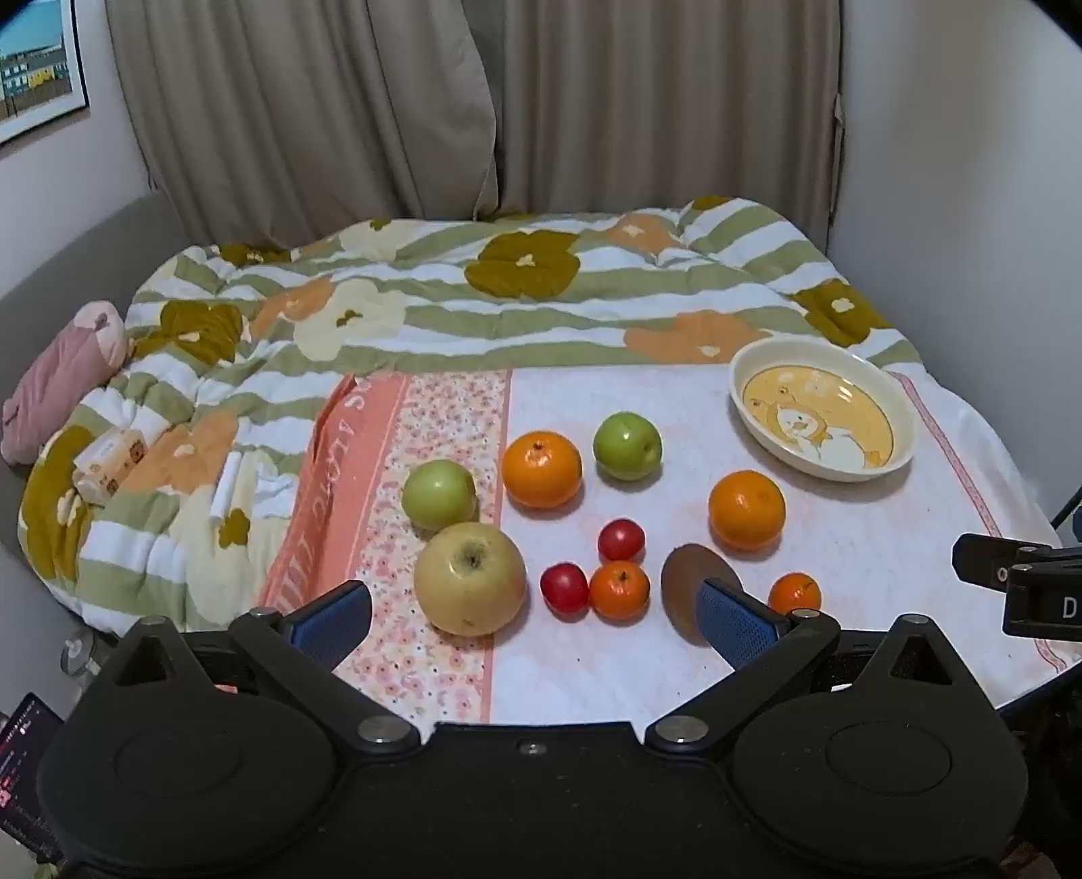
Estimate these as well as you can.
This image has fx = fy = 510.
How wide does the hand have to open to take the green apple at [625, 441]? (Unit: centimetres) Maybe 5.4 centimetres.
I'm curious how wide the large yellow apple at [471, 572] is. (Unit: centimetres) Maybe 6.9 centimetres.
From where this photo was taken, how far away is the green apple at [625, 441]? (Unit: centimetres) The camera is 37.6 centimetres from the green apple at [625, 441].
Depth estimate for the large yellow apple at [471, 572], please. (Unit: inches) I'd estimate 11.6 inches.
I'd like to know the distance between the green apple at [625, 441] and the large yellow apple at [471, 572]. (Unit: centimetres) 15.8 centimetres or so.
